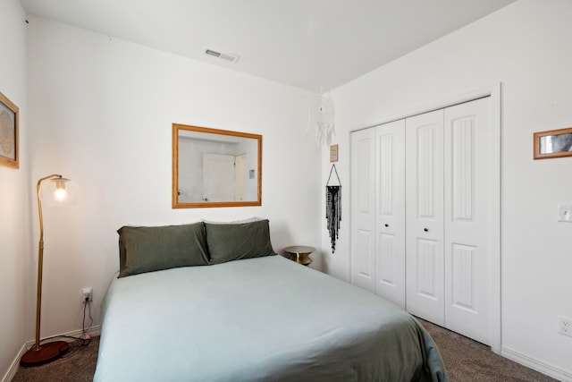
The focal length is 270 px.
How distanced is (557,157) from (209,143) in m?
2.87

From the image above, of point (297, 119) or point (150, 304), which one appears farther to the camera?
point (297, 119)

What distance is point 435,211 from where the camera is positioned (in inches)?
98.4

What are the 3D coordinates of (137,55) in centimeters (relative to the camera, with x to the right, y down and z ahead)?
(-140, -128, 252)

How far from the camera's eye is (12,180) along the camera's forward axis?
71.6 inches

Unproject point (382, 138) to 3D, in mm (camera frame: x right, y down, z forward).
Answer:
(1085, -590, 2994)

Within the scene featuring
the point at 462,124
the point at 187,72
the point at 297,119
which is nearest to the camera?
the point at 462,124

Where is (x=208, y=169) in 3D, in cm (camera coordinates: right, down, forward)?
(-84, -23, 289)

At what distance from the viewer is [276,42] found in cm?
249

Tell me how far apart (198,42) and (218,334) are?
2.45 m

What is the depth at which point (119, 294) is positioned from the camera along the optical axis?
1735 mm

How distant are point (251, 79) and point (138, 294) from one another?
2.54m

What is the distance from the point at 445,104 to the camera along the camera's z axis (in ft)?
7.83

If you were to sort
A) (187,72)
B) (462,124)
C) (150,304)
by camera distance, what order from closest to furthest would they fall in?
(150,304) < (462,124) < (187,72)

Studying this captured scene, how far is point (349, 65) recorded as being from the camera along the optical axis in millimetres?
2967

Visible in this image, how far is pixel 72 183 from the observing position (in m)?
2.25

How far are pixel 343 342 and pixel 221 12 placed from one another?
7.78 feet

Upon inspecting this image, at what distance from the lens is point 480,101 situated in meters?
2.20

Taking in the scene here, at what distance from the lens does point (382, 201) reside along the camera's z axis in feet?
9.80

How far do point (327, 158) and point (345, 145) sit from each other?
36 cm

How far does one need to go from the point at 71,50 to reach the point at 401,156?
318 centimetres

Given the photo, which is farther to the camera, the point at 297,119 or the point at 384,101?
the point at 297,119

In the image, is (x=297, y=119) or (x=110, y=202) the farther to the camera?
(x=297, y=119)
